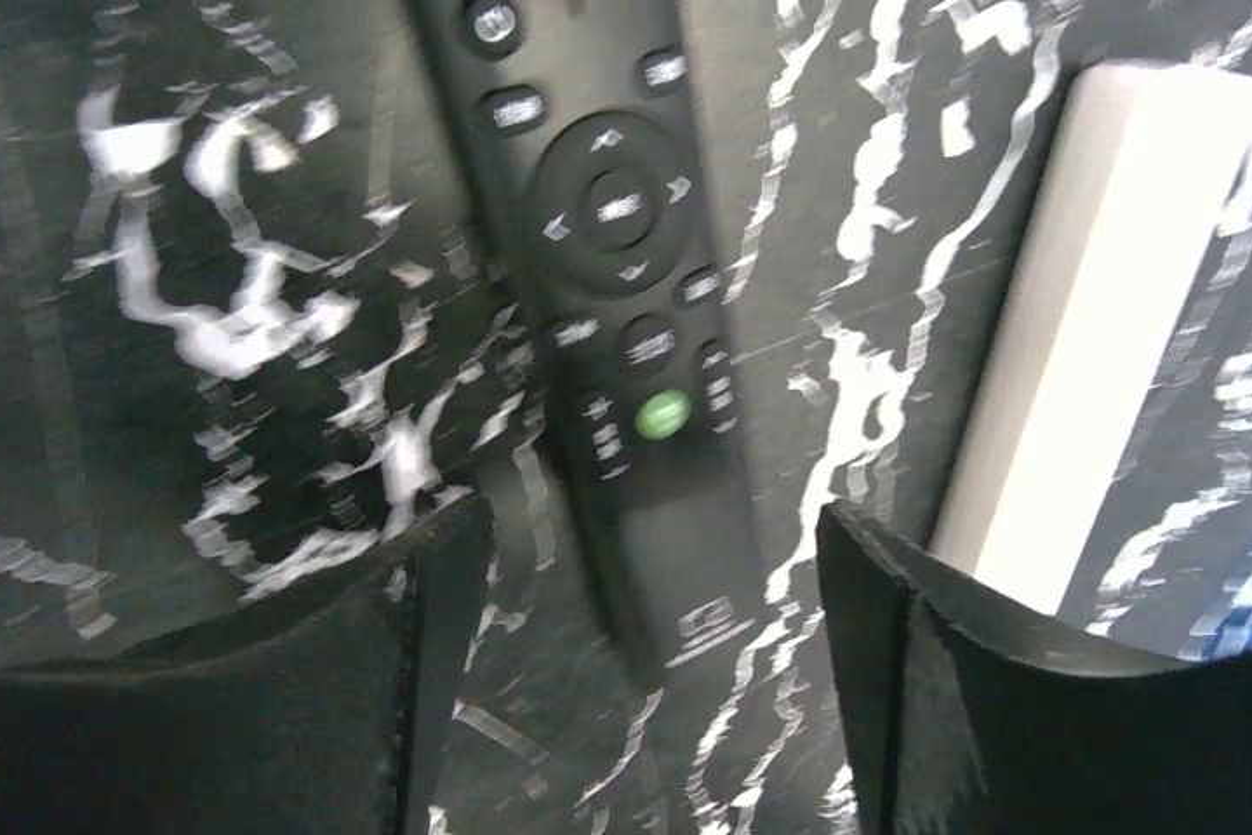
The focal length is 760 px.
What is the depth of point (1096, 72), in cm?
16.1
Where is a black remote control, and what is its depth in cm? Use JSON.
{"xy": [557, 70], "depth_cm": 12.0}
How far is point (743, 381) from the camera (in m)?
0.166
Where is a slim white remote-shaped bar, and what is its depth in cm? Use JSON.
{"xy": [1157, 126], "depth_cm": 15.5}
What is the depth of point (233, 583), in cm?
13.8
